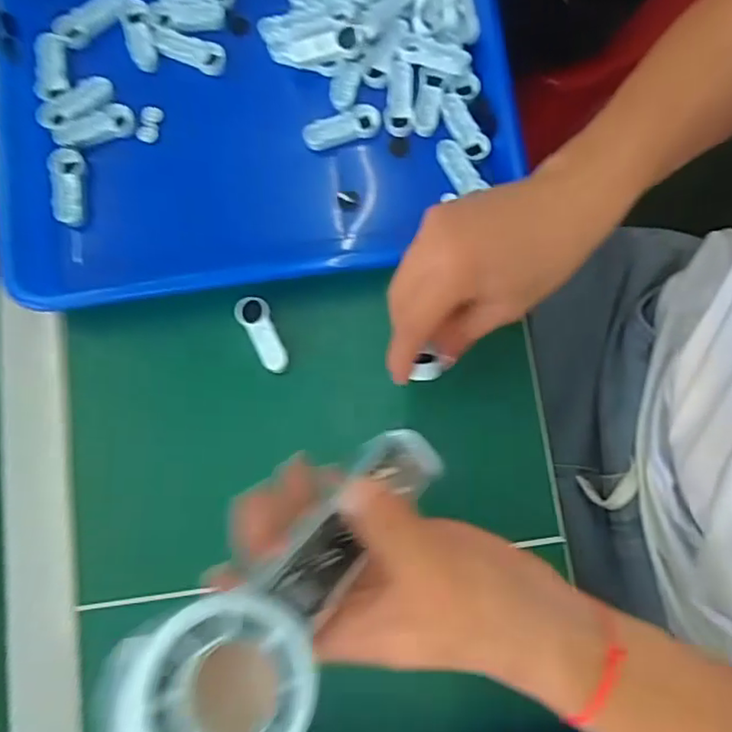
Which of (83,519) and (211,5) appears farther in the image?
(211,5)

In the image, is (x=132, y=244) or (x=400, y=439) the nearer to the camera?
(x=400, y=439)

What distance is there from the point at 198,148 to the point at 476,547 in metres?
0.328

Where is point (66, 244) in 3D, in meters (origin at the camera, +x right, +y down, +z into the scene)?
(-0.187, -0.075, 0.404)

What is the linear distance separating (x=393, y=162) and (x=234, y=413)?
200mm

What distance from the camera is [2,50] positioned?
41.5cm

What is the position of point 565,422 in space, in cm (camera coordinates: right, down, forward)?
(15.9, 4.5, 46.7)

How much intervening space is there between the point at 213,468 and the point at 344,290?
14.7 cm

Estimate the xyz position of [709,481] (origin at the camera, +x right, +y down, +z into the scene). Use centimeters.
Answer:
(18.8, 6.4, 31.4)

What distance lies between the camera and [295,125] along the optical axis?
42.9 cm

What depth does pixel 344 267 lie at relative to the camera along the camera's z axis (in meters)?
0.377

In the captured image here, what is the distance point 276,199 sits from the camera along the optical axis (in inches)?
16.74

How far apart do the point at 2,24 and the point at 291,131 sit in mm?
186

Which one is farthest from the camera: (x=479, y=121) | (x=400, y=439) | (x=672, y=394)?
(x=479, y=121)

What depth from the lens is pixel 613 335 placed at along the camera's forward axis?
1.472ft

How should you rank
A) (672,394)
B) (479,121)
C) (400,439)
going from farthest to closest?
(479,121) > (672,394) > (400,439)

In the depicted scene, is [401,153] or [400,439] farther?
[401,153]

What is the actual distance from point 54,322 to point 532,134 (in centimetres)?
60.7

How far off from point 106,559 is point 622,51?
0.757 m

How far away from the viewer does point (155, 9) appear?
0.437 metres

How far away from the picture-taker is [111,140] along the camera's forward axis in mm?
424

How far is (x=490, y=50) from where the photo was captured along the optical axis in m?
0.421

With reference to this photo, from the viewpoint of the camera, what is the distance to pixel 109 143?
0.424 metres
